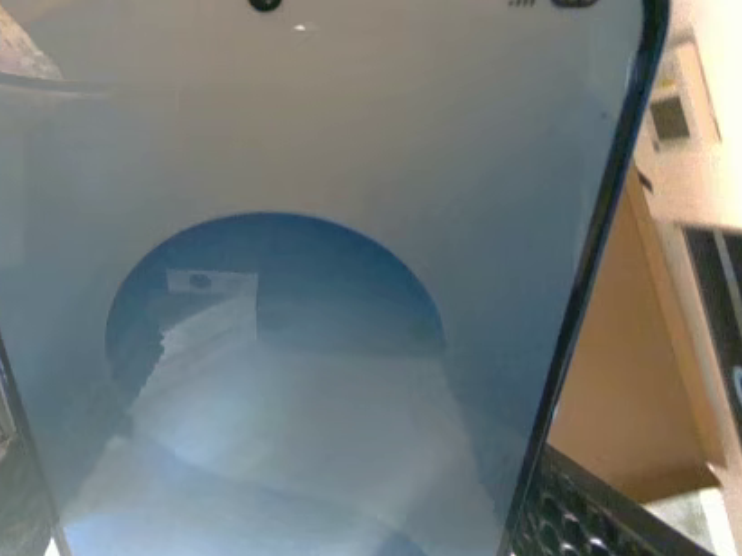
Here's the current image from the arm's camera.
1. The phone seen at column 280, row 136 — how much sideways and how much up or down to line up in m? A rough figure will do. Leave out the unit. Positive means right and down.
0.00, -0.06
